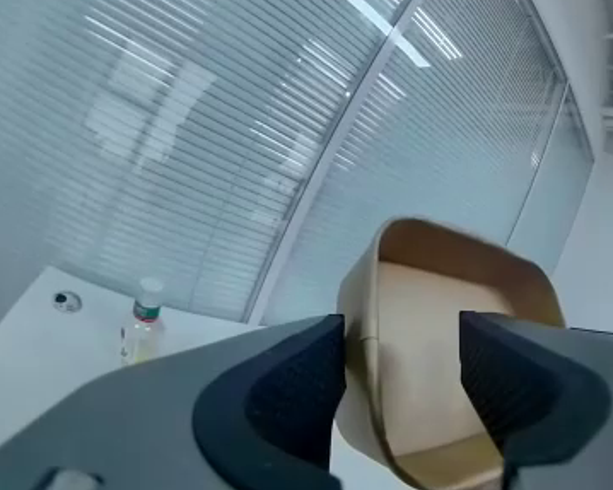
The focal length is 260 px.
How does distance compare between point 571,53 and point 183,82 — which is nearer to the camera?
point 183,82

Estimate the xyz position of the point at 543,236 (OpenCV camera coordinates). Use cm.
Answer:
(142.6, 1.5, 115.0)

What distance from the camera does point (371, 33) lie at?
1.687ft

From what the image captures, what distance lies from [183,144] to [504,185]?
1167 millimetres

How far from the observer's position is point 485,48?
597mm

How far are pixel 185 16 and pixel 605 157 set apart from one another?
8.970 feet

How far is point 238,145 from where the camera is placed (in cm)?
57.1

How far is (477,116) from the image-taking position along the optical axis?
0.705 metres

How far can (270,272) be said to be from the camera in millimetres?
679

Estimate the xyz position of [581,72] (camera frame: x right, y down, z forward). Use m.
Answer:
(1.570, -0.995, 0.714)

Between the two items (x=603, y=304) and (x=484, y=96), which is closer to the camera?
(x=484, y=96)

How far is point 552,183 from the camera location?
3.278 ft

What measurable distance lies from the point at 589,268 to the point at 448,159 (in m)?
1.693

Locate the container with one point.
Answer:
(446,355)

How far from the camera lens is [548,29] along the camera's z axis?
562 mm

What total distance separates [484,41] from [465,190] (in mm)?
585

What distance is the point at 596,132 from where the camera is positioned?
97.6 centimetres

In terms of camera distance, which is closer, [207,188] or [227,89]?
[227,89]
